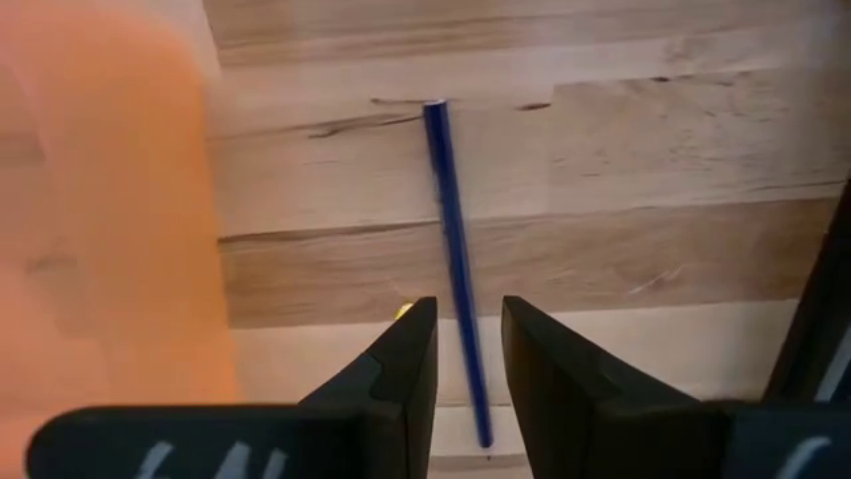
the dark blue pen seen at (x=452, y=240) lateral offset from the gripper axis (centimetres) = 0.4 left
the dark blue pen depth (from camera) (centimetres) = 15.8
